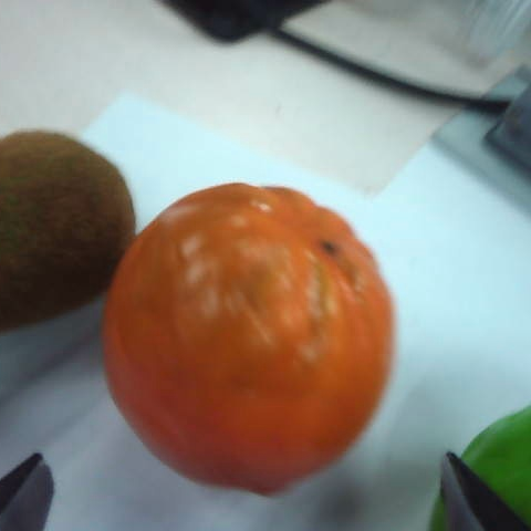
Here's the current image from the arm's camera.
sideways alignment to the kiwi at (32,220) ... left: 2.4in
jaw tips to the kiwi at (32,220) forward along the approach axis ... 2.2in
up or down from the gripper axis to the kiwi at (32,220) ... up
